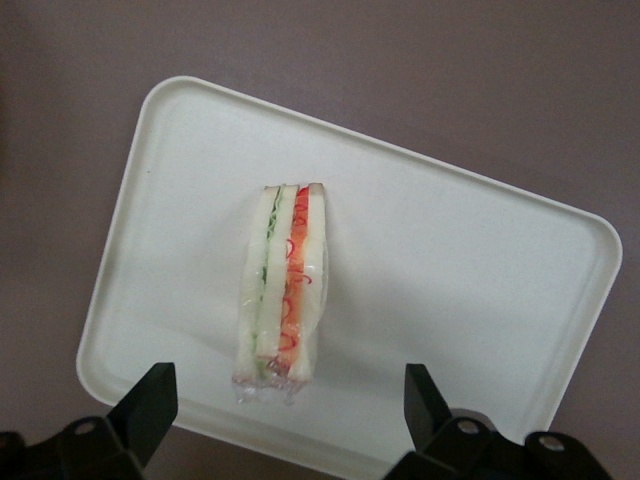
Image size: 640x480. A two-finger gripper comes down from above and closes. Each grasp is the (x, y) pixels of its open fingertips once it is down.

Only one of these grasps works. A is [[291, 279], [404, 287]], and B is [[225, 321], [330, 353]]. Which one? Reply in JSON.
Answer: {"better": "B", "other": "finger_hits_object"}

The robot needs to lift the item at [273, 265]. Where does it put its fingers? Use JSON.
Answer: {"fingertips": [[224, 287], [338, 295]]}

